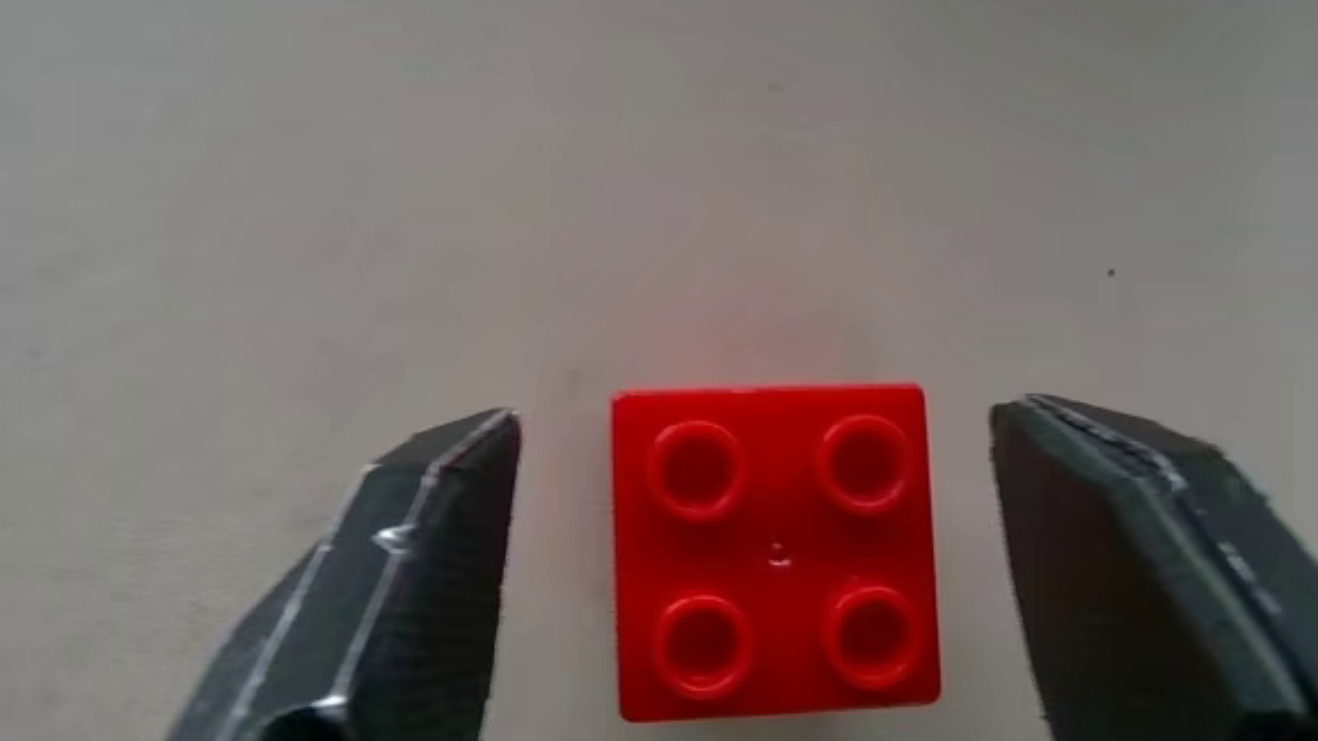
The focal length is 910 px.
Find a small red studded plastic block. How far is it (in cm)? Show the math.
Position in the image: (774, 538)
Endpoints: (768, 389), (781, 711)
Span in pixels = sqrt((781 - 768)^2 + (711 - 389)^2) = 322 px
True span: about 3.3 cm
Distance = focal length * true span / span in pixels = 910 * 3.3 / 322 = 9.3 cm
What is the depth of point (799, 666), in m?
0.094
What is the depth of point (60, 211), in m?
0.114
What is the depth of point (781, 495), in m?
0.097
